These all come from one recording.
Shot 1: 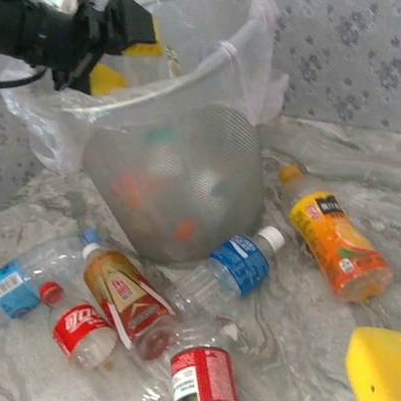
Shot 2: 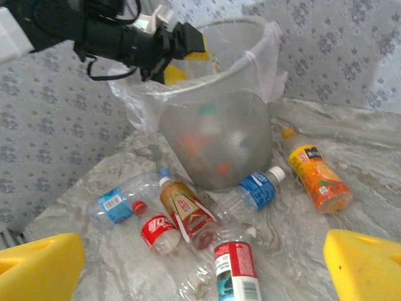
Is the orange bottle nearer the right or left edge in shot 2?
right
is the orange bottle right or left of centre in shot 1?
right
